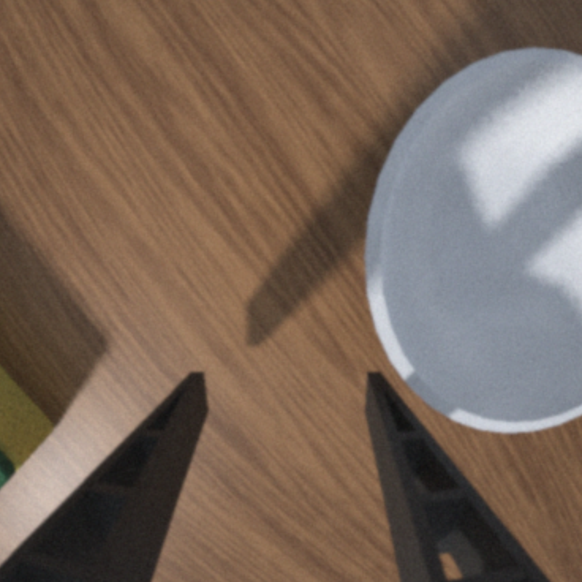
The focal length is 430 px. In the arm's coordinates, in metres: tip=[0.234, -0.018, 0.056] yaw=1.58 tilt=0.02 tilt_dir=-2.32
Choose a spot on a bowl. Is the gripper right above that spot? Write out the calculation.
Bowl: at (525, 241)
Spot straight below the gripper: (288, 371)
Offset right in the image ~ 0.065 m
Offset up in the image ~ 0.037 m
Image right, in the arm's axes = (cos(yaw), sin(yaw)) = (cos(1.58), sin(1.58)) = (-0.009, 1.000)
Image up, in the arm's axes = (-sin(yaw), cos(yaw)) = (-1.000, -0.009)
Move = offset right * image right + offset up * image up = 0.065 * (-0.009, 1.000) + 0.037 * (-1.000, -0.009) = (-0.038, 0.065) m
New position = tip + move = (0.234, -0.018) + (-0.038, 0.065) = (0.196, 0.047) m
Length of the move = sqrt((-0.038)**2 + 0.065**2) = 0.075 m
Lined up (within 0.02 m)? 0.075 >= 0.02, so no
